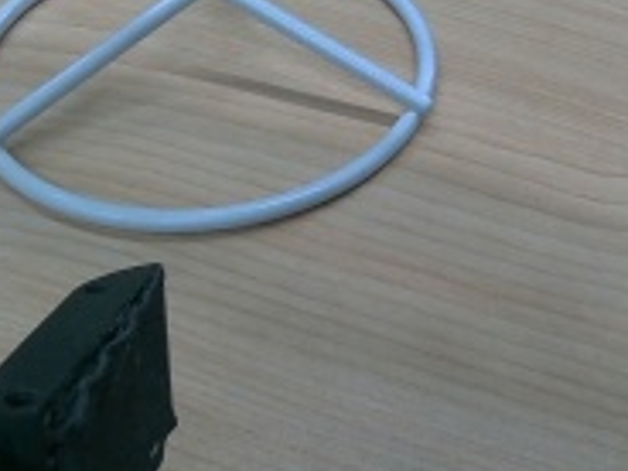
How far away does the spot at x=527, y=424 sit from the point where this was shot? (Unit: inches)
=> 5.7 in
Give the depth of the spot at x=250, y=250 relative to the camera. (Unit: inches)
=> 7.0 in
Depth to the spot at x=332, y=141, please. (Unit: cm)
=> 19.9 cm
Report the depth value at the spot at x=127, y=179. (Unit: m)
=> 0.192 m
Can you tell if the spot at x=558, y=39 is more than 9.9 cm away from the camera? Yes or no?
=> yes
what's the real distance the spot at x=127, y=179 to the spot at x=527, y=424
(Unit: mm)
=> 114 mm
